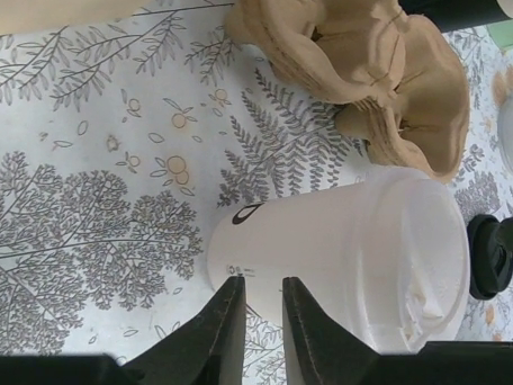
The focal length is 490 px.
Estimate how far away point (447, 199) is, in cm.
21.8
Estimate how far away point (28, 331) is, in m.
0.21
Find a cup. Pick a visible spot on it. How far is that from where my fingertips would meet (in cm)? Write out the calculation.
Where the fingertips would meet: at (265, 280), depth ≈ 14.9 cm
Cup: at (367, 239), depth ≈ 18.3 cm
Ahead = object depth − fingertip depth = 18.3 − 14.9 = 3.4 cm
Right of the fingertips ≈ 3.8 cm
Down from the fingertips ≈ -1.1 cm
Distance = √(ahead² + right² + down²) = √(3.4² + 3.8² + (-1.1)²) = 5.2 cm
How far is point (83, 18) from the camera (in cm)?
21.9
